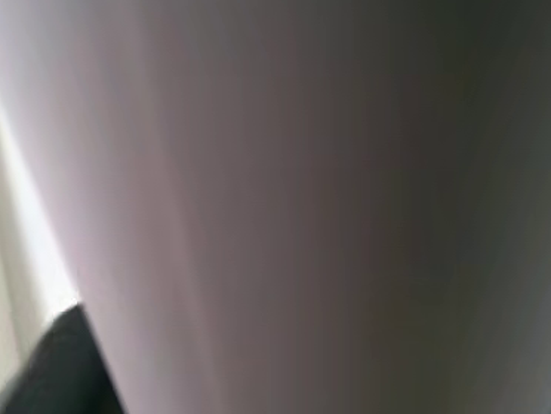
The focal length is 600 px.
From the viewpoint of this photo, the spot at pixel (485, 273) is 4.9 centimetres away.
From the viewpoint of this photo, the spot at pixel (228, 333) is 5.2 centimetres away.
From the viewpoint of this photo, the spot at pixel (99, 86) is 4.5 centimetres away.
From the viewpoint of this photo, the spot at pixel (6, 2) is 4.6 centimetres away.
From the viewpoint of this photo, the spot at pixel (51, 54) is 4.5 centimetres away.
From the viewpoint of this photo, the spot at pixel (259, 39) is 3.9 centimetres away.
